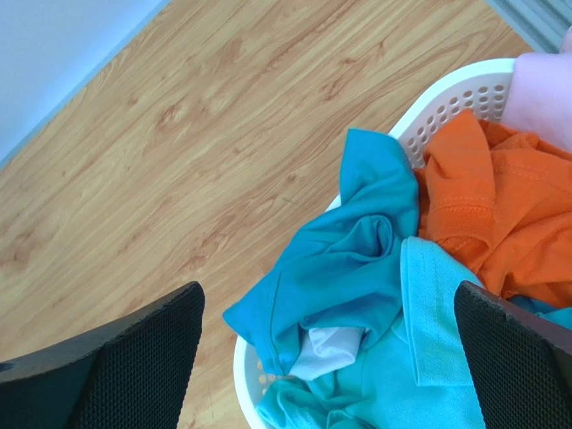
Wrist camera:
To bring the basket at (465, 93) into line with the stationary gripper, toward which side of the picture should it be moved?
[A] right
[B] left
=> B
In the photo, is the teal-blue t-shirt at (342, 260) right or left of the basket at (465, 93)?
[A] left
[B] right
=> A
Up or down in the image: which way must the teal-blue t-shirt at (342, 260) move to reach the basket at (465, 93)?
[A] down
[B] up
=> B
